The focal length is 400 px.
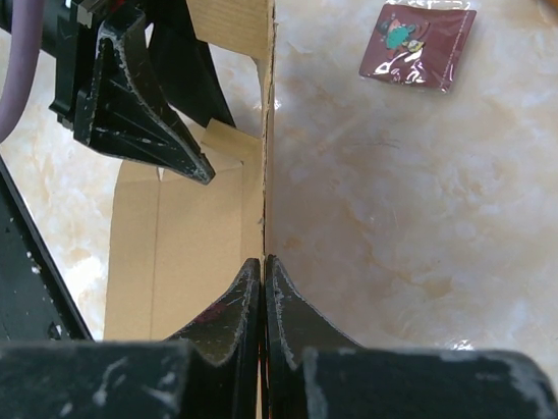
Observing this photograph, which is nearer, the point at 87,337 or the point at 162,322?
the point at 162,322

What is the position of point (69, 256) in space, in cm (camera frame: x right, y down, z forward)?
(-20.5, 4.6, 38.6)

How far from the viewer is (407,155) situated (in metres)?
0.300

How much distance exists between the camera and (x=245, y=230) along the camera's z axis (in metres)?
0.324

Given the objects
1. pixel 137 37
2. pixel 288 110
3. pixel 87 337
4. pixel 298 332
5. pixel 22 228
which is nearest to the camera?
pixel 298 332

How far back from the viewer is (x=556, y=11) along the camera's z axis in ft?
0.914

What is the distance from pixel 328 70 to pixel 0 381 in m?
0.325

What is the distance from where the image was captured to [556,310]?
0.262 meters

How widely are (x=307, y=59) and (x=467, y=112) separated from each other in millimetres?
132

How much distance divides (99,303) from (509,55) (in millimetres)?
397

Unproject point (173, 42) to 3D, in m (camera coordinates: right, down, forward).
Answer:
(-0.063, -0.100, 0.238)

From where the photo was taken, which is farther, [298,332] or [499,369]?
[298,332]

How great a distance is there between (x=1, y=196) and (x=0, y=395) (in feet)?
1.546

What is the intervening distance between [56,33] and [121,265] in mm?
218

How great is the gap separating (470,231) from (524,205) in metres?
0.039

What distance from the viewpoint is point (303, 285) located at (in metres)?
0.314

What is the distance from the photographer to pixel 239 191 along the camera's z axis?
33.1cm

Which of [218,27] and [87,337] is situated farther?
[87,337]

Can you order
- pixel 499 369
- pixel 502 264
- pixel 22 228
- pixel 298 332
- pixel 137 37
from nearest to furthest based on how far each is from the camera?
pixel 499 369, pixel 298 332, pixel 137 37, pixel 502 264, pixel 22 228

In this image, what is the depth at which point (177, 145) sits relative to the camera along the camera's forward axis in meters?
0.246

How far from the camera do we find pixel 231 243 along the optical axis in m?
0.326

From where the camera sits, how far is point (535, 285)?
0.267 metres

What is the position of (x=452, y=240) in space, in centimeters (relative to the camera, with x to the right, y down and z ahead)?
(12.4, 2.2, 28.5)
